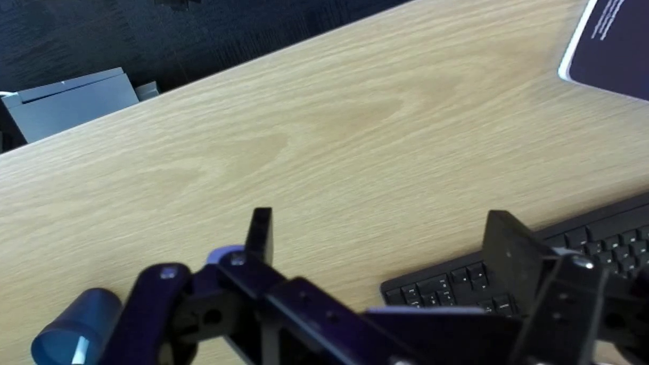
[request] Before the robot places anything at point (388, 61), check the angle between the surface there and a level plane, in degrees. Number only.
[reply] 0
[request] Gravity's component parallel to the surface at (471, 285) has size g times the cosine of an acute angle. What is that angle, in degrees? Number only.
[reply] 84
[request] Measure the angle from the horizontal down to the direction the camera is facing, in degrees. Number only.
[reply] 67
